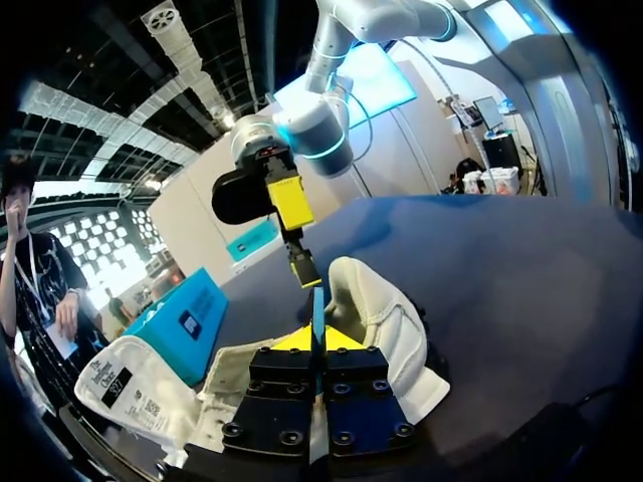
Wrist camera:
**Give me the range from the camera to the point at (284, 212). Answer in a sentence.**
The distance between the lens and the point at (284, 212) is 15.6cm.

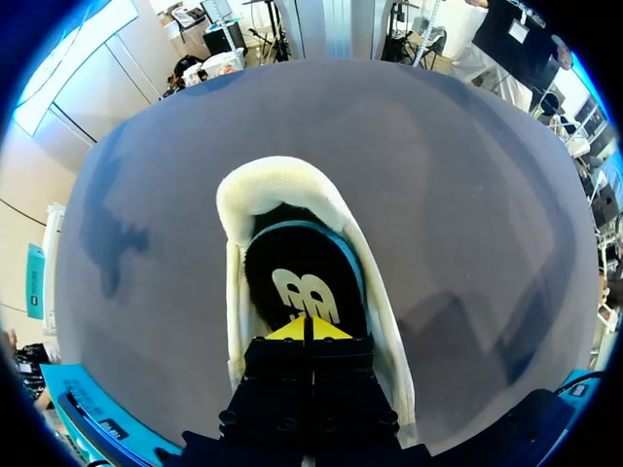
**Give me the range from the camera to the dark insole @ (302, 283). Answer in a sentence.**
The distance between the lens and the dark insole @ (302, 283) is 9.4cm.

